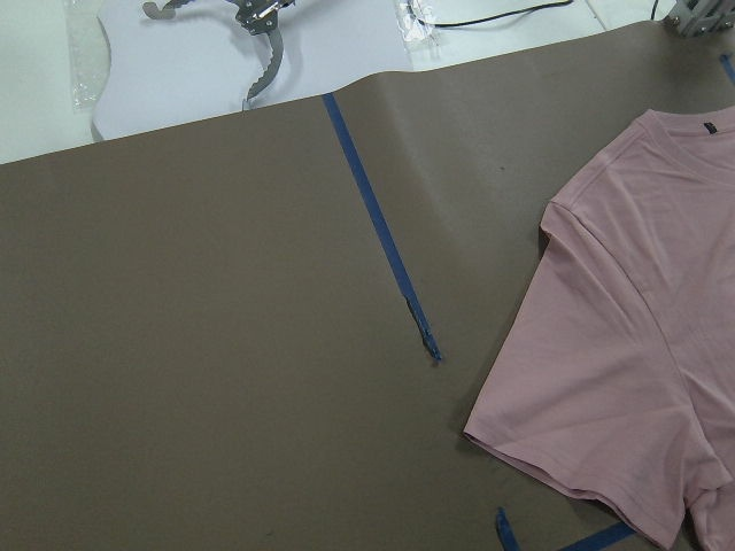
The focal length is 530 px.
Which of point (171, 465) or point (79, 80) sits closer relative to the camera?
point (171, 465)

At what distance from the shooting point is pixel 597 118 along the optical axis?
492 mm

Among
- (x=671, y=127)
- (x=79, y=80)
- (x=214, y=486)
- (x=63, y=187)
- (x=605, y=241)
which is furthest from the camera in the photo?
(x=79, y=80)

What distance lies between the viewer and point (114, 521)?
33.3 centimetres

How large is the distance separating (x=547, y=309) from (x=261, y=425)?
9.10 inches

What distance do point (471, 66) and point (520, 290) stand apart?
22.4 cm

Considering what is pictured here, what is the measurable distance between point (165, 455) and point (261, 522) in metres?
0.077

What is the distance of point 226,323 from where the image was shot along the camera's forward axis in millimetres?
387

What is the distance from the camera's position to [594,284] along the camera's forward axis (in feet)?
1.405

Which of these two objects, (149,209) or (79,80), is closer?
(149,209)

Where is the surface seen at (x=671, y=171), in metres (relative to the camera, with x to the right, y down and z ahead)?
(0.272, -0.096, 0.479)

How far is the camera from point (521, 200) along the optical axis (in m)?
0.451

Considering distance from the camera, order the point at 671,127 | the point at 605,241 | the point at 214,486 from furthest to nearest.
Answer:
the point at 671,127 > the point at 605,241 > the point at 214,486

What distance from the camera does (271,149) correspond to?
44.4 cm

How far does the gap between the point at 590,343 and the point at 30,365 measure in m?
0.403

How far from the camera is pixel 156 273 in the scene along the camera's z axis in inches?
15.56

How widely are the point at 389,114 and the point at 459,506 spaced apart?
320 millimetres

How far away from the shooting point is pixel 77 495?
337 mm

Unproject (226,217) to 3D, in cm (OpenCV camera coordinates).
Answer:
(-11.0, -4.8, 41.8)

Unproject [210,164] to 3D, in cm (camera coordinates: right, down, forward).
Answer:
(-12.7, -9.2, 43.3)

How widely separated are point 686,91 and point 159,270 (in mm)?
509

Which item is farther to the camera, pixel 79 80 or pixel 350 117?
pixel 79 80

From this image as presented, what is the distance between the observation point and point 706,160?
48.7 centimetres
